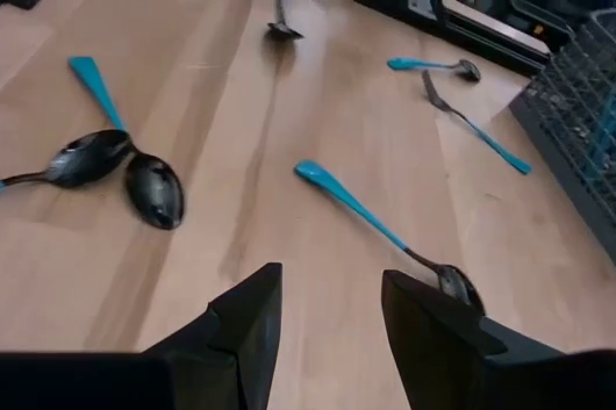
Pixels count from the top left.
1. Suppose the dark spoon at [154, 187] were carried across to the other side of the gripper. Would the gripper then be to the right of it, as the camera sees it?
no
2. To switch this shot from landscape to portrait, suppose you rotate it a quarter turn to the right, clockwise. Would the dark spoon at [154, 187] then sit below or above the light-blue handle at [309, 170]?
above
